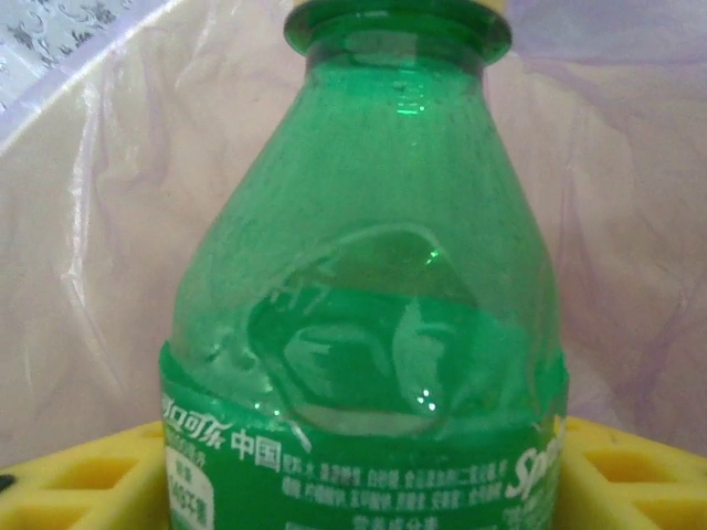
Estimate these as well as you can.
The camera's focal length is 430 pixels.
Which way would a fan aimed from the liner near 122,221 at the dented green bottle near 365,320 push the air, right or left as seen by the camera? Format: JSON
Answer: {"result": "right"}
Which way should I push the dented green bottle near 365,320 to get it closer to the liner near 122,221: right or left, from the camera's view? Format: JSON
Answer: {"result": "left"}
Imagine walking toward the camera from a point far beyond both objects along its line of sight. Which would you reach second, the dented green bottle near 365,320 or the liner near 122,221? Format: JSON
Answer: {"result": "the dented green bottle"}
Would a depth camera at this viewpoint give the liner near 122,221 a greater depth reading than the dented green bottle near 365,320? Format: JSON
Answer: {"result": "yes"}
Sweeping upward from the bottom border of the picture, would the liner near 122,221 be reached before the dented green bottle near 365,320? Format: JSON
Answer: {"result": "no"}
